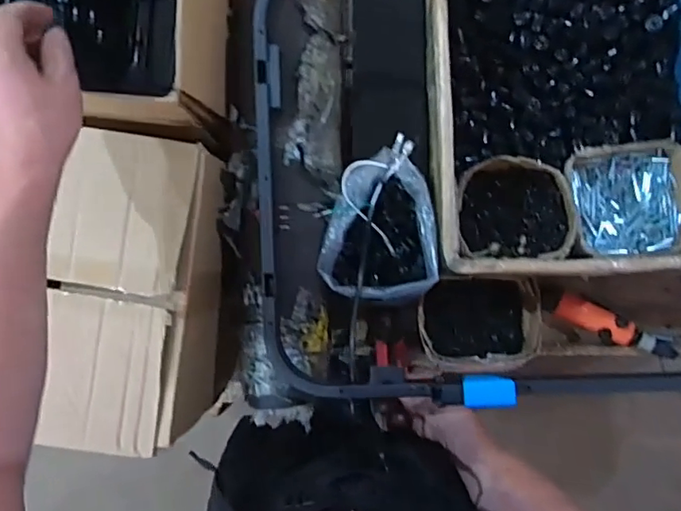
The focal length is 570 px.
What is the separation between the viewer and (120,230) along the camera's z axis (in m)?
0.63

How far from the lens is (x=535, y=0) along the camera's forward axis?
0.75m

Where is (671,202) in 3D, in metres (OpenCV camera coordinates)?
(0.450, -0.072, 0.748)

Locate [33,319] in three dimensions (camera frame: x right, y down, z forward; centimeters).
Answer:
(-24.2, 5.1, 46.4)

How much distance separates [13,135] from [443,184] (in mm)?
428

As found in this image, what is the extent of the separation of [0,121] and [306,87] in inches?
12.01

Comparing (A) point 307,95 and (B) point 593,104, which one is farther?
(B) point 593,104

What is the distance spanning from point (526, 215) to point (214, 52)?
17.78 inches

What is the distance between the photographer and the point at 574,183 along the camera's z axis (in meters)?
0.77

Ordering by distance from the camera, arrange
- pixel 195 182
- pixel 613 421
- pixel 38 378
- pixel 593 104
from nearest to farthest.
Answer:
pixel 38 378
pixel 195 182
pixel 593 104
pixel 613 421

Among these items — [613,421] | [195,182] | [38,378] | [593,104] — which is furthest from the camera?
[613,421]

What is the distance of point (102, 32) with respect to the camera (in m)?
0.81

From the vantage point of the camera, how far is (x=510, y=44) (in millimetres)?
758

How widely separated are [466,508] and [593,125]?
52.8 centimetres

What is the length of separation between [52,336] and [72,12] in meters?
0.43

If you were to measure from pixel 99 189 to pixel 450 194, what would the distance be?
388 mm

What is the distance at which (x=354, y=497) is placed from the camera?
1.673 ft

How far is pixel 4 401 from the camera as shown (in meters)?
0.42

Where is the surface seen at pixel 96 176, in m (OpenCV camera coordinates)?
(-0.263, -0.085, 0.629)

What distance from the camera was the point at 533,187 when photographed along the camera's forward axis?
0.77 meters

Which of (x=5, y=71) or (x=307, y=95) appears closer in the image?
(x=5, y=71)

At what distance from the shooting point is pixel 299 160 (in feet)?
2.15

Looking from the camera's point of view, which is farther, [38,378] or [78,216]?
[78,216]
